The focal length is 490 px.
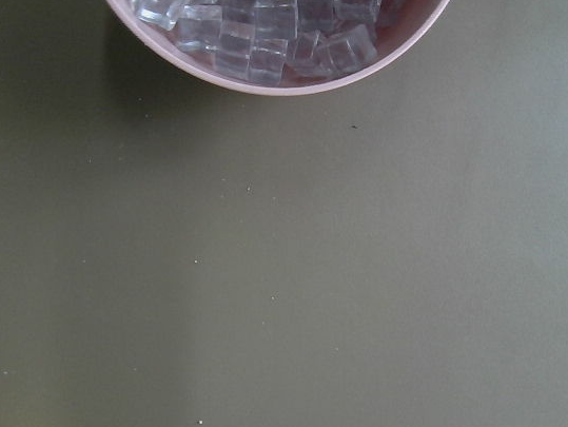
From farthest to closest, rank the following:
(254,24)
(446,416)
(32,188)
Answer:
1. (446,416)
2. (32,188)
3. (254,24)

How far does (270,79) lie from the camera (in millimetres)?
288

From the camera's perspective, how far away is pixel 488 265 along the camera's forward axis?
354 mm

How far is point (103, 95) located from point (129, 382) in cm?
19.9

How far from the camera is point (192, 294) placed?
344mm

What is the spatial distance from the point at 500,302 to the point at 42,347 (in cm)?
32.9

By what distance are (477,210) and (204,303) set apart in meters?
0.208

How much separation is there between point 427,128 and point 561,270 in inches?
5.80

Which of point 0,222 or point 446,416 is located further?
point 446,416

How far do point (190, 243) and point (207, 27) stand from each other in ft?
0.465

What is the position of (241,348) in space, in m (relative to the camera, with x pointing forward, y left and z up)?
(0.348, 0.030, -0.097)

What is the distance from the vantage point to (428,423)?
0.359 m

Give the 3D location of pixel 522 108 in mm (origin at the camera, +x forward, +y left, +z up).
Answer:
(348, -172, 76)

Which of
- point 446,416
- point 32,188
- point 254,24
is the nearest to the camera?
point 254,24

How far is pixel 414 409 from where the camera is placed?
357mm

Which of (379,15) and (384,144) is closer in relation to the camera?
(379,15)

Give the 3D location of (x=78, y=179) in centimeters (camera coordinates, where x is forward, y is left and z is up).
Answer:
(33.5, 13.9, 2.3)

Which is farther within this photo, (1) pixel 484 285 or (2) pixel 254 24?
(1) pixel 484 285

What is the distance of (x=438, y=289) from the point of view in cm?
35.3

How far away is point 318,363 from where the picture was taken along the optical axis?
35.2 centimetres

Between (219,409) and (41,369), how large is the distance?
127mm

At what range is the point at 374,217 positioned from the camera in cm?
34.8

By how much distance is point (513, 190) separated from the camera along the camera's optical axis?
1.154 ft
